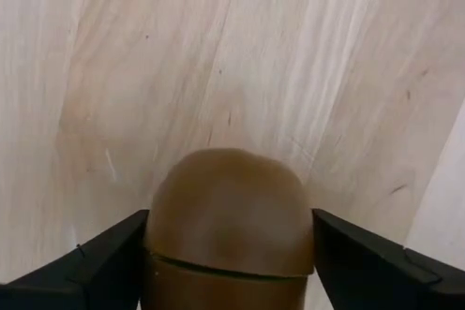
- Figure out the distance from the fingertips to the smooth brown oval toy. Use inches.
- My estimate: 1.2 in.
